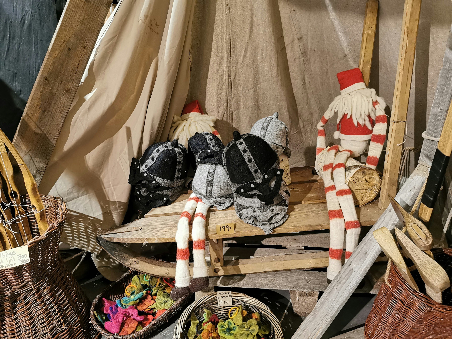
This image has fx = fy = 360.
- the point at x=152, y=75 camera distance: 4.6ft
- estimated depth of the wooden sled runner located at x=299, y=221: 4.2ft
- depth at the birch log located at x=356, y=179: 4.4ft
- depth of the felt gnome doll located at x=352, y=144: 4.8ft
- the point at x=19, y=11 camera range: 4.5ft
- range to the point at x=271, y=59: 5.0ft
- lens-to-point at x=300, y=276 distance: 4.6ft
